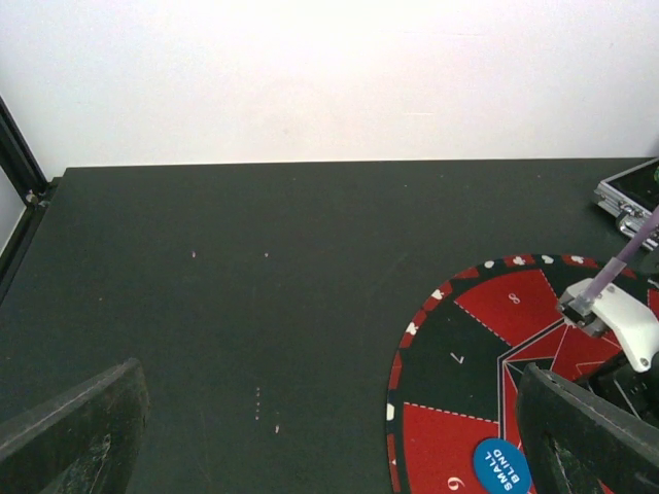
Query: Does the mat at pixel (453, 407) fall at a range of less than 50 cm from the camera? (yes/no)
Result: yes
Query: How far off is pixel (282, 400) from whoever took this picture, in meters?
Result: 0.366 m
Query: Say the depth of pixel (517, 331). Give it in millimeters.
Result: 436 mm
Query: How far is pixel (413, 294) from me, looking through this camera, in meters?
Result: 0.460 m
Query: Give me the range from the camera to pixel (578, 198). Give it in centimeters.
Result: 61.1 cm
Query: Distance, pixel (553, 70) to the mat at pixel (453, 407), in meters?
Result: 0.489 m
